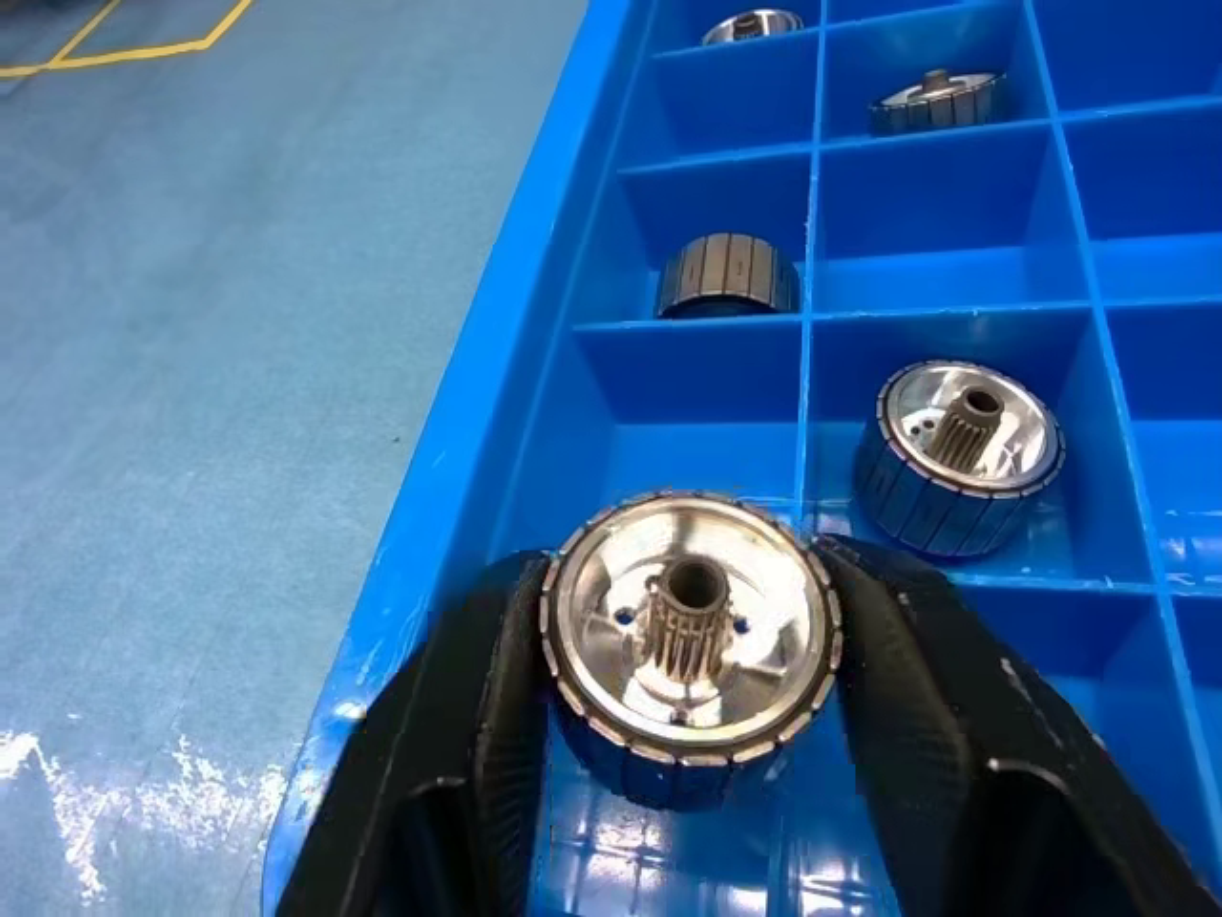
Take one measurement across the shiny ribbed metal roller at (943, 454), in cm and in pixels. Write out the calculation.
True size ~ 3.2 cm
Edge pixels: (873, 419), (1035, 500)
Size in the image = sqrt((1035 - 873)**2 + (500 - 419)**2) = 181 px
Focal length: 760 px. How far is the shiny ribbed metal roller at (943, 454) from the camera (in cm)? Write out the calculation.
Distance from the camera = focal length * true size / size in the image = 760 * 3.2 / 181 = 13.4 cm
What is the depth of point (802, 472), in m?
0.149
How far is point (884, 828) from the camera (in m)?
0.078
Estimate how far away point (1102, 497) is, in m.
0.131
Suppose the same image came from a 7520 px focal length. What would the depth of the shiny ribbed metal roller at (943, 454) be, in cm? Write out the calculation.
Distance from the camera = focal length * true size / size in the image = 7520 * 3.2 / 181 = 133.0 cm
